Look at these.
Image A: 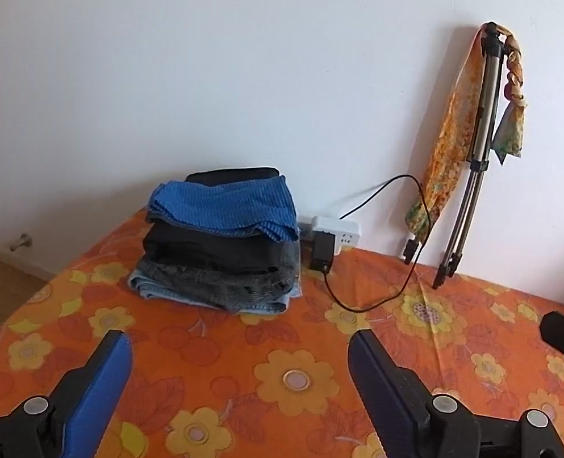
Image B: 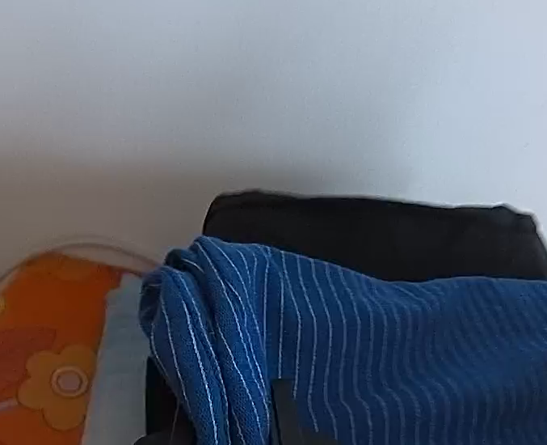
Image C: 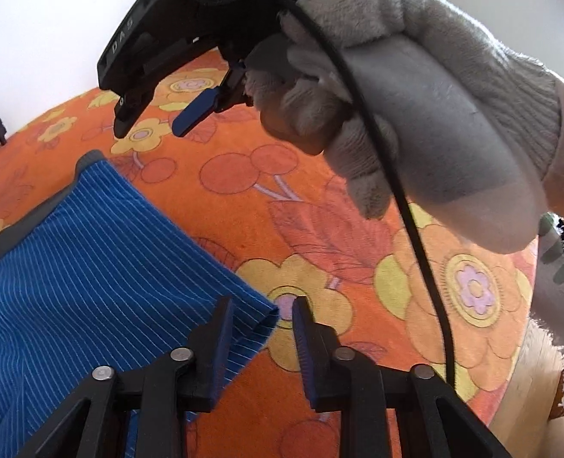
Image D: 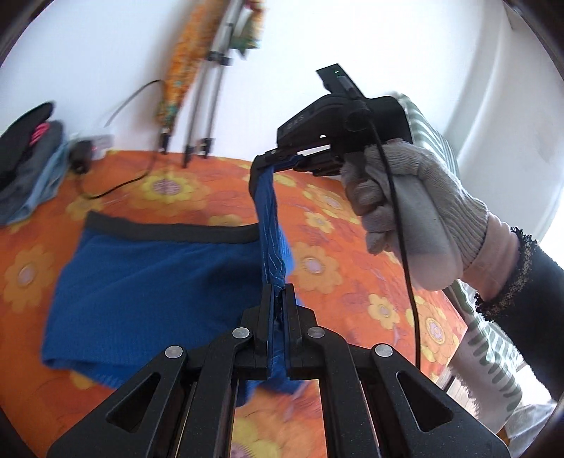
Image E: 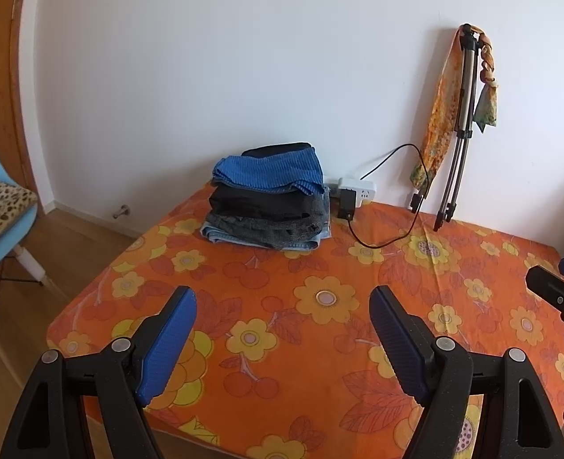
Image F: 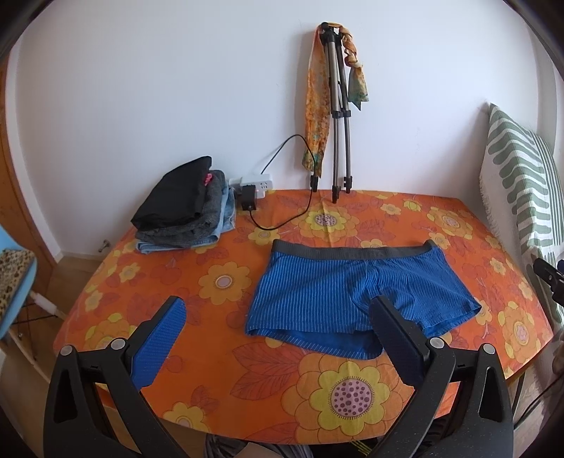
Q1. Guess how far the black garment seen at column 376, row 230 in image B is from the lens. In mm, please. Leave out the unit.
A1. 234

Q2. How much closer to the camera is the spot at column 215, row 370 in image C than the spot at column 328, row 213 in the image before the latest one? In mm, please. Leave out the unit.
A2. 546

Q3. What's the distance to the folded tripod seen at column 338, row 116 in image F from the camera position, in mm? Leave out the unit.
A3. 464

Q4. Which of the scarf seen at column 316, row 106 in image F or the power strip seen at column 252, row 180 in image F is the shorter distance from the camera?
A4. scarf

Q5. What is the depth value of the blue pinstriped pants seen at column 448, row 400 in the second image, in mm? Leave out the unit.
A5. 156

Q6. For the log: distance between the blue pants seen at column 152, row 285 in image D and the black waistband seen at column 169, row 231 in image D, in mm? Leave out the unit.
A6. 100

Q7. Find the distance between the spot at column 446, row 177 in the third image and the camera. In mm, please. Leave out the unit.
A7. 75

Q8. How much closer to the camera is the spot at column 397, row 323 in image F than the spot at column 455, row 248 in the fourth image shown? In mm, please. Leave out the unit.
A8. 44

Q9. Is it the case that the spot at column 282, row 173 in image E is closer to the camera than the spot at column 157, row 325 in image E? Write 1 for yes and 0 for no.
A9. 0

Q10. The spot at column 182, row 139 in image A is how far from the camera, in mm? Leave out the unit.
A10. 691

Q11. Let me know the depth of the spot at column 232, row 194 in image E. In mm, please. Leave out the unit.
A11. 477

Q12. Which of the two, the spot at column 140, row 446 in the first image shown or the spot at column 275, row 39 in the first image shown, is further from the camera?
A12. spot at column 275, row 39 in the first image shown

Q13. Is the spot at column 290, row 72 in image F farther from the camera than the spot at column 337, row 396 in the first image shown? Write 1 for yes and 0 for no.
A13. 1

